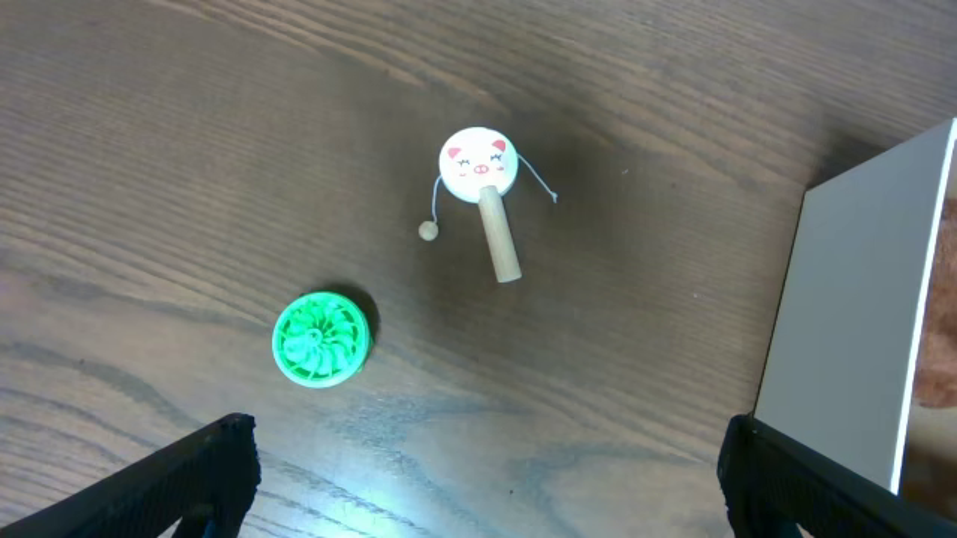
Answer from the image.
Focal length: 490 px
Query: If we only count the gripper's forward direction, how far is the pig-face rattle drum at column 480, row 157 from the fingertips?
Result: 0.234 m
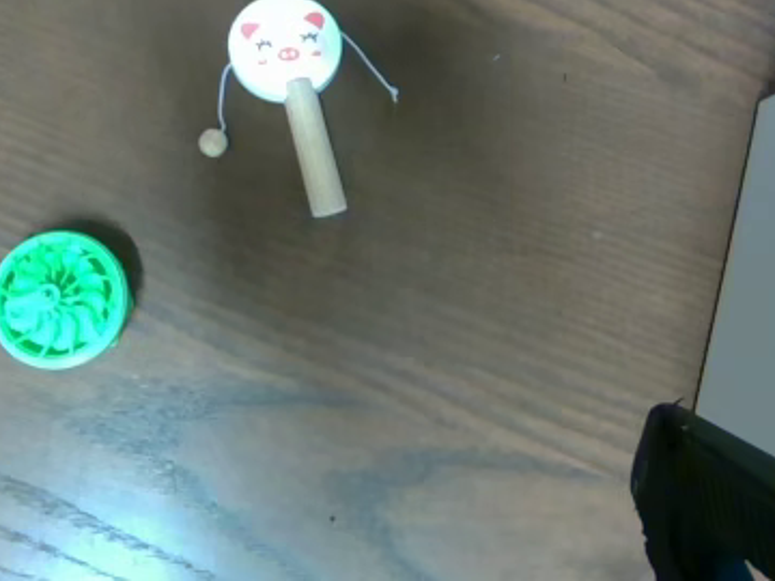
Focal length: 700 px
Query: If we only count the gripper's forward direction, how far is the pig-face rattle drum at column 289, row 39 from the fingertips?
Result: 0.233 m
